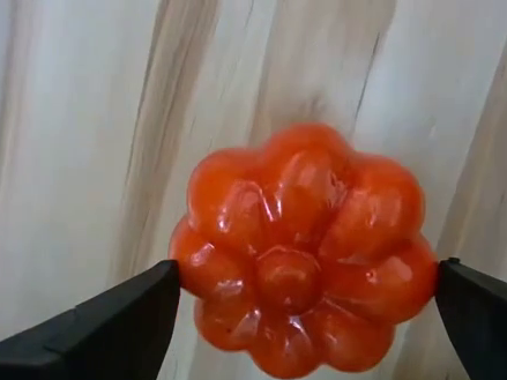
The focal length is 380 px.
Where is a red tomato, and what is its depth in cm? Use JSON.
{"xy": [300, 250], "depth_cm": 9.9}
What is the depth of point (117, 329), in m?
0.072
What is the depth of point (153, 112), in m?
0.148
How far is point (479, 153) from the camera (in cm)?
14.6
